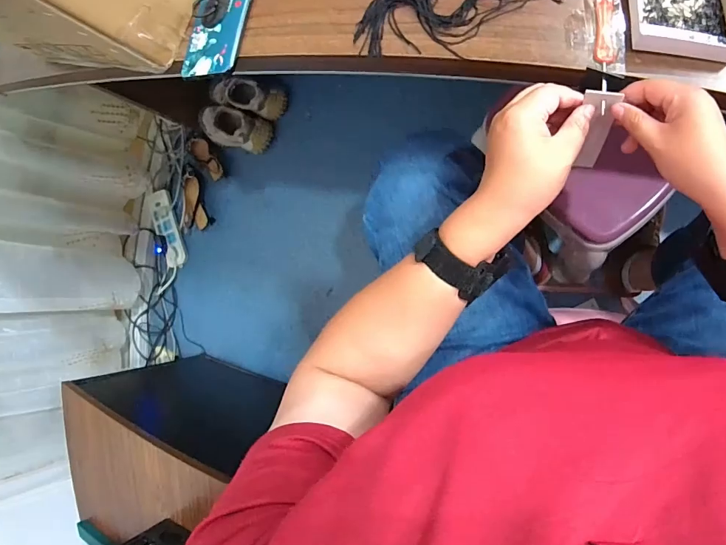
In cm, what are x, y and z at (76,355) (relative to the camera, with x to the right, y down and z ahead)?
(-82.6, 26.2, 110.4)

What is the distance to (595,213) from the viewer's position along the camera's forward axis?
550 mm

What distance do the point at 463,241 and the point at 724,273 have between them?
8.71 inches

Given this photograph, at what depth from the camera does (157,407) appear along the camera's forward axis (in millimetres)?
1033

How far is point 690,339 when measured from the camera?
0.420m

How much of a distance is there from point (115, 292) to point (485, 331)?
110.1cm

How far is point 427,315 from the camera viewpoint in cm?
35.1

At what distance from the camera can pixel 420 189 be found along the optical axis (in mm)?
484

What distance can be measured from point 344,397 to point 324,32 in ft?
1.037

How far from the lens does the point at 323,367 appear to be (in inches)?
14.15

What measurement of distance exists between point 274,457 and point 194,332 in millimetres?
1189

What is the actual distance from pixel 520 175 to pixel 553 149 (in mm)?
32

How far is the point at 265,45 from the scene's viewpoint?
0.403m

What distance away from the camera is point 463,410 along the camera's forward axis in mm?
234

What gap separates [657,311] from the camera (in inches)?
18.68

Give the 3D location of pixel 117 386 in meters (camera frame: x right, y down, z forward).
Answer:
(-0.597, 0.287, 0.962)

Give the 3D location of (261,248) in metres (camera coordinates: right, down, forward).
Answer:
(-0.288, -0.063, 1.278)
